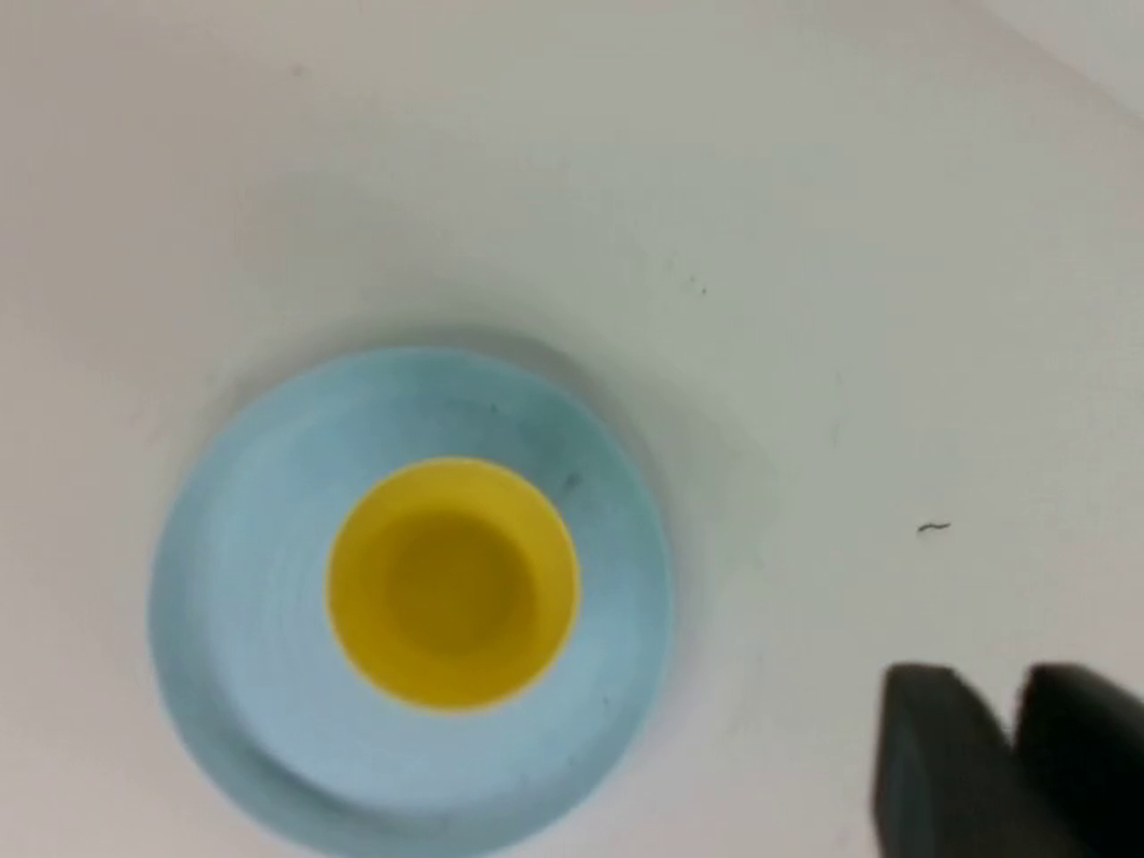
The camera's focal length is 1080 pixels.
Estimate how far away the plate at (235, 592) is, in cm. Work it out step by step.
Actual span ≈ 19.4 cm
Opposite edges: (151, 602), (671, 602)
Span in pixels = 671 - 151 = 520 px
Depth = focal length × actual span / span in pixels = 1080 × 19.4 / 520 = 40.3 cm
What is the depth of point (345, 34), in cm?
42.8
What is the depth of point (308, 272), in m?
0.419
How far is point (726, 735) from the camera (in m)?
0.419
